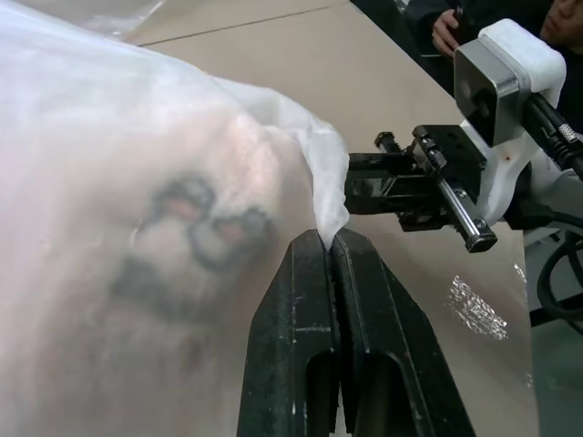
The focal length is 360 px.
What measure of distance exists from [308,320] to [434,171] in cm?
13.8

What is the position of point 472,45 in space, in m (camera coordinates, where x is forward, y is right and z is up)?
(0.152, 0.077, 0.074)

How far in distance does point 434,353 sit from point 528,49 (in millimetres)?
139

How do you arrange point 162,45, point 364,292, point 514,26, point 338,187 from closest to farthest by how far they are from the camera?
1. point 364,292
2. point 338,187
3. point 514,26
4. point 162,45

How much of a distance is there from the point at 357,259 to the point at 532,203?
170mm

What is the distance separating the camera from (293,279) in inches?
2.78

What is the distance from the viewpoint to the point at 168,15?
29.4 cm

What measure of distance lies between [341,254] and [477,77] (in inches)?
4.62

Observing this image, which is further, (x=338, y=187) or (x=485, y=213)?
(x=485, y=213)

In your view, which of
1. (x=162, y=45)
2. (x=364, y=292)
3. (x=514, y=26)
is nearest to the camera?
(x=364, y=292)

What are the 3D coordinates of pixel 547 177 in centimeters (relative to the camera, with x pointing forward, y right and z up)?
(19.0, 13.6, 2.2)

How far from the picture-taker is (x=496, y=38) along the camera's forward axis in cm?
14.7

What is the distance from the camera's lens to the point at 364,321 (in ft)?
0.201

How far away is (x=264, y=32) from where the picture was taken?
14.25 inches

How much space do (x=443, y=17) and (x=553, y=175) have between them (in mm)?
757

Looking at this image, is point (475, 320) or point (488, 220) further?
point (475, 320)

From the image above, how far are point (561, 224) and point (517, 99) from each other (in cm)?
9.8

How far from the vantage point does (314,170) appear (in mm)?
109

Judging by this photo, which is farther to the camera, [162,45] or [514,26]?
[162,45]

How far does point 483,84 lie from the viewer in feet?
0.479

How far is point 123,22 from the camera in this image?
10.02 inches

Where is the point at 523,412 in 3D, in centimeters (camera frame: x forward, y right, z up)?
(25.2, 16.5, -13.9)

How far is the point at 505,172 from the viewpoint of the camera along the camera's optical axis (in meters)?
0.180
